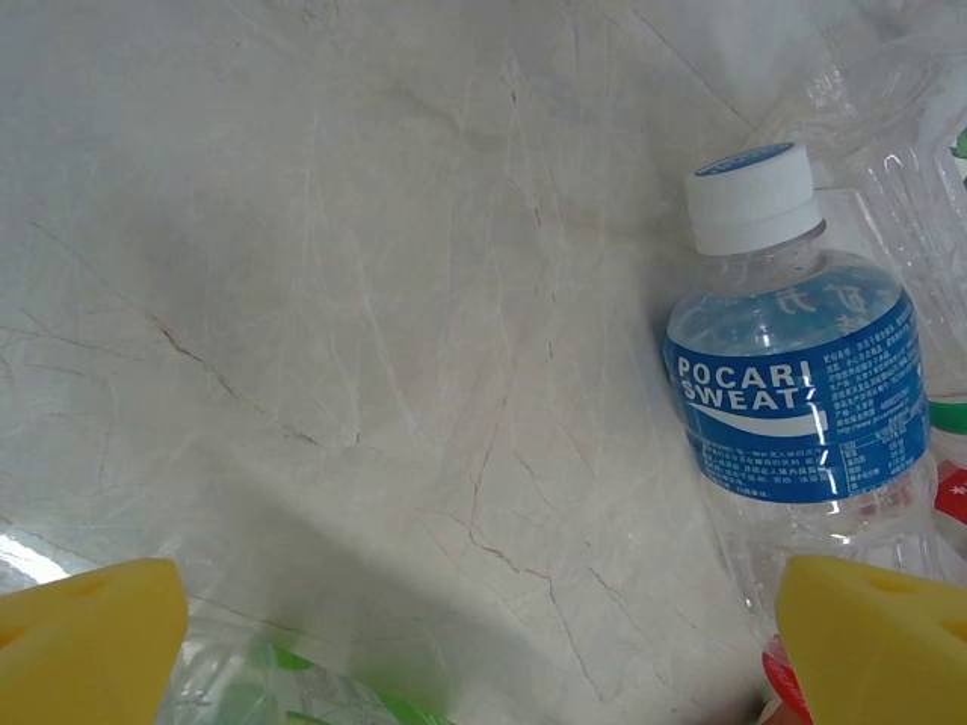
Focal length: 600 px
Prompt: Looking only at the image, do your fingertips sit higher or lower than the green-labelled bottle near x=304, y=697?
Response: The fingertips are higher in the image.

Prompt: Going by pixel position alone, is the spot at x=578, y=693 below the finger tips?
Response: Yes.

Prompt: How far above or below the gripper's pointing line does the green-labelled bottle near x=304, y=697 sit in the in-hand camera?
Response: The up/down move of the end effector in its own frame that lines it up with the green-labelled bottle near x=304, y=697 is 5.7cm down.

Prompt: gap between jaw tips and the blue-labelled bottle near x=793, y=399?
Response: Distance from the fingertips to the blue-labelled bottle near x=793, y=399: 9.7cm.

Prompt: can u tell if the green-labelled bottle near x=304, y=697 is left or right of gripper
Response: To line up with the green-labelled bottle near x=304, y=697, the gripper must shift left.

